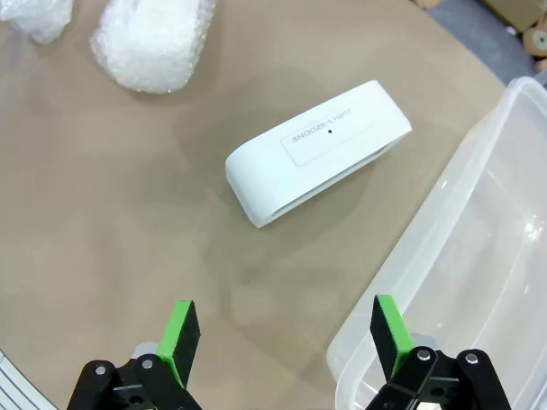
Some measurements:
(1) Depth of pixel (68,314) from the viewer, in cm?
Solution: 23.2 cm
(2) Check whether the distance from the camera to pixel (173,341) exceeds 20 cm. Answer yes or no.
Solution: no
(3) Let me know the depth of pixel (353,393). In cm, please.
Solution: 15.4 cm
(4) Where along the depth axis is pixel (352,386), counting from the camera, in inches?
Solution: 6.1 in
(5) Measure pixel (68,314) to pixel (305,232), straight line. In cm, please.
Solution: 21.7 cm
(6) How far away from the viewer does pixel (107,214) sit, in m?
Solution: 0.251 m
